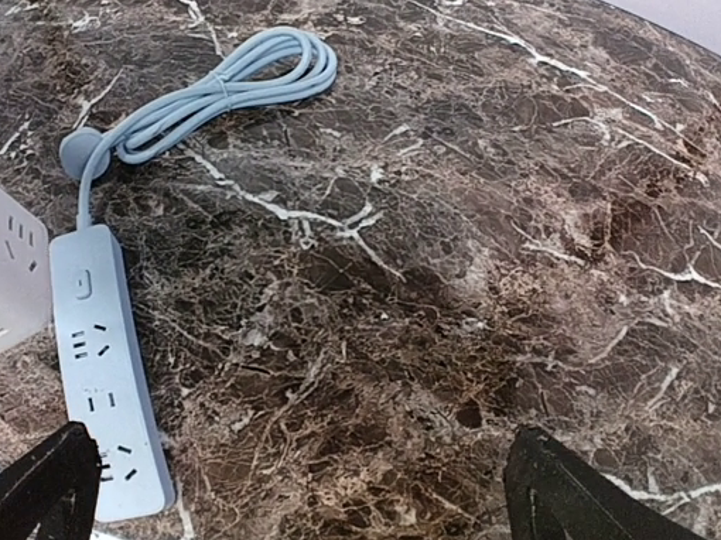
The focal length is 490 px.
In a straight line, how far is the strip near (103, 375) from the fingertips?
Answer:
18.5cm.
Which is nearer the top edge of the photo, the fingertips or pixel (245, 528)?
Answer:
The fingertips.
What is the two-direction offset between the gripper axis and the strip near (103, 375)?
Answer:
Left by 10.9cm, down by 9.5cm.
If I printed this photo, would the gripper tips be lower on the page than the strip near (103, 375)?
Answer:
Yes.
